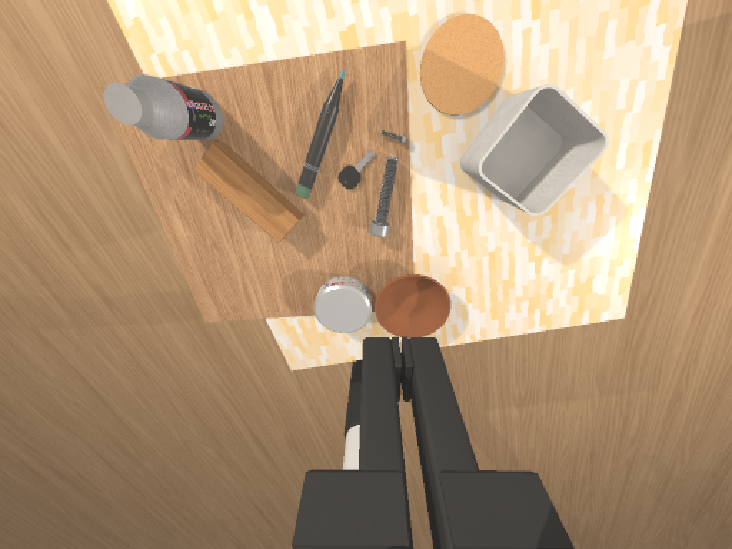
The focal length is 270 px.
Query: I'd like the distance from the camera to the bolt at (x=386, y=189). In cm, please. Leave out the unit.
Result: 33.1
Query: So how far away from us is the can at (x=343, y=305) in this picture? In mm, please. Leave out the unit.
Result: 390
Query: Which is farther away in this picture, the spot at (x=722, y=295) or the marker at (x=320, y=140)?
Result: spot at (x=722, y=295)
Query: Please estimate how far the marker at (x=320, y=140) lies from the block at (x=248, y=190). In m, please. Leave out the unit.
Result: 0.107
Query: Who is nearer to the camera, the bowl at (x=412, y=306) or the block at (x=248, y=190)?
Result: block
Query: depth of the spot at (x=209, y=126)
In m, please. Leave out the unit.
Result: 0.302
